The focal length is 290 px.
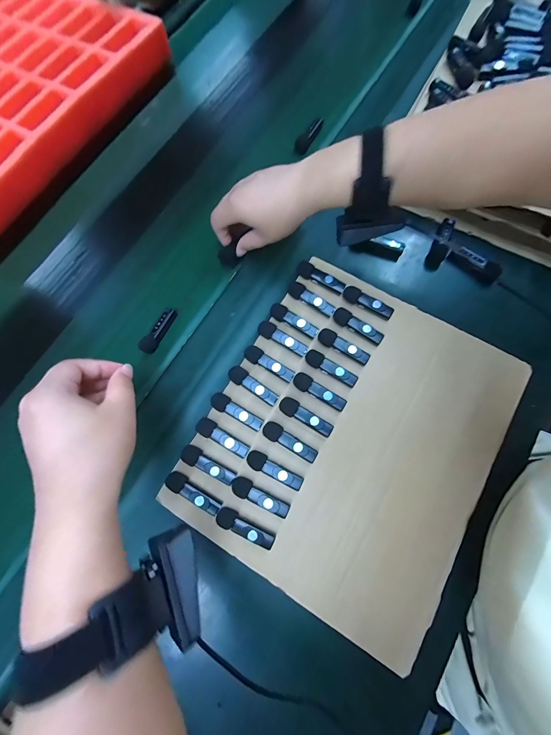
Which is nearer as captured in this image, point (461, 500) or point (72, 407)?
point (72, 407)

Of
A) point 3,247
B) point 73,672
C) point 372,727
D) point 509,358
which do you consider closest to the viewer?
point 73,672

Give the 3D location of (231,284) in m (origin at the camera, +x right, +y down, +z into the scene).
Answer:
(-0.060, -0.111, 0.386)

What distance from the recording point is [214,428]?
0.320m

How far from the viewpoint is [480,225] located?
0.380 meters

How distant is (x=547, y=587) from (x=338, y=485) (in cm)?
18.7

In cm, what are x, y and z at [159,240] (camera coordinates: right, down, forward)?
(-42.0, -46.1, 104.3)

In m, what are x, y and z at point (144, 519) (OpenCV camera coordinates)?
(-0.132, 0.153, 0.291)

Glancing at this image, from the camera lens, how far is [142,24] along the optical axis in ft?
1.575

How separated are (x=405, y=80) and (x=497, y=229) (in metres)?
0.281

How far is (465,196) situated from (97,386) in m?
0.367

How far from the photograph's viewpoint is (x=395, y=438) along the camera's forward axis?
1.181 feet

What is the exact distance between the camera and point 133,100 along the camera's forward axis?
50.8cm

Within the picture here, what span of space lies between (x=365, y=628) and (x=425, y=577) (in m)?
0.079

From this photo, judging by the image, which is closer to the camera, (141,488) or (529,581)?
(529,581)

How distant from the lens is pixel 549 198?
227 millimetres

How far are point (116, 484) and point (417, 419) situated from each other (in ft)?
1.073

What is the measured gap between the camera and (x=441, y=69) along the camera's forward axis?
15.89 inches

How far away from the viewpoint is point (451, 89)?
370mm

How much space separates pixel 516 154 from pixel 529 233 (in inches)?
8.19

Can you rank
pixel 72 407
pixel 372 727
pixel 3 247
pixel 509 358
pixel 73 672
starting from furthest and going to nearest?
pixel 3 247
pixel 509 358
pixel 372 727
pixel 72 407
pixel 73 672

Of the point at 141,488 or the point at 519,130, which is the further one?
the point at 141,488

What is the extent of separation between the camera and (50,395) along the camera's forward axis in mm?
192
